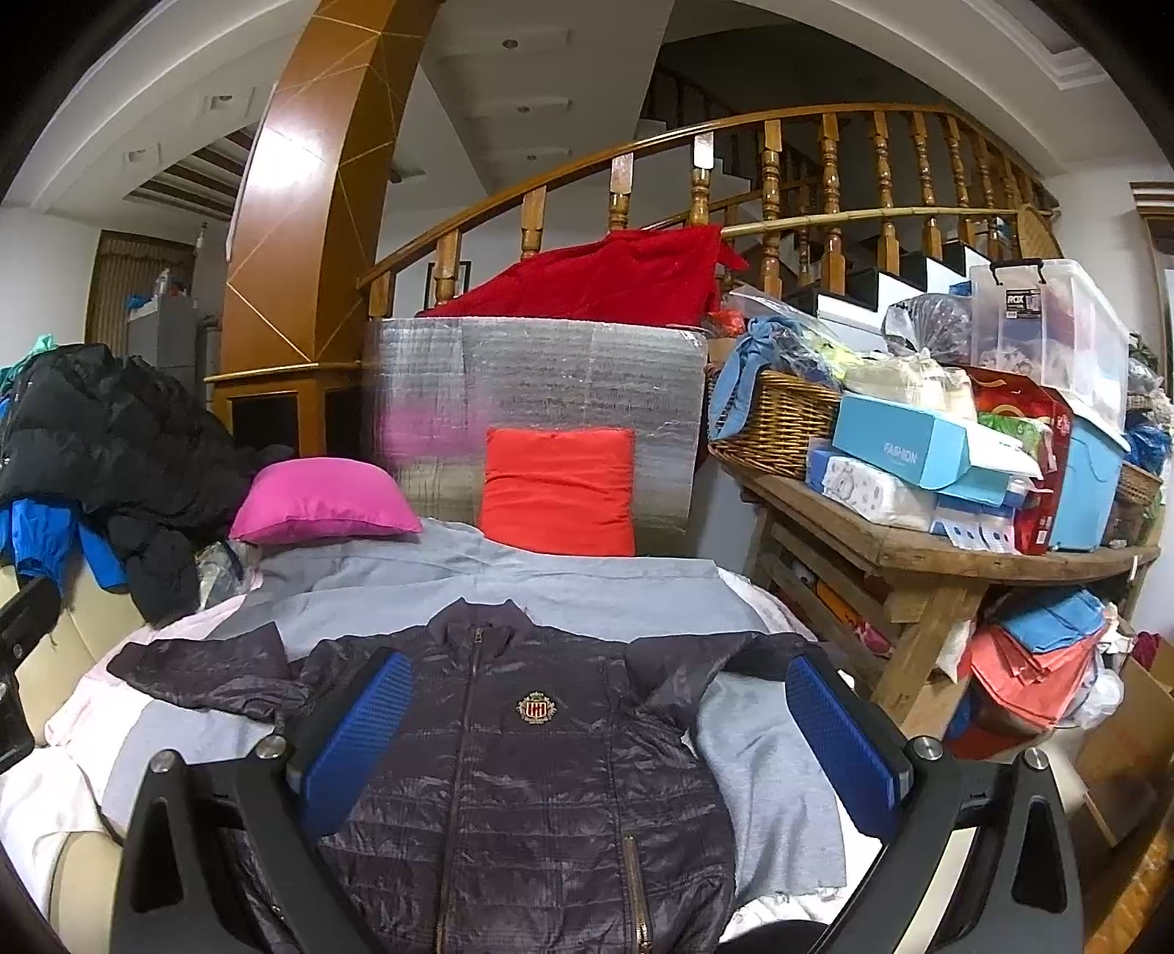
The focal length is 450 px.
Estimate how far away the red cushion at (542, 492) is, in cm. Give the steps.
Real size ≈ 40.0 cm
Opposite edges: (483, 492), (632, 492)
Size in the image = 632 − 483 = 149 px
Depth = focal length × real size / size in the image = 450 × 40.0 / 149 = 120.8 cm
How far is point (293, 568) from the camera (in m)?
0.787
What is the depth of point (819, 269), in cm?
246.2
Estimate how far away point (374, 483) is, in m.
0.888
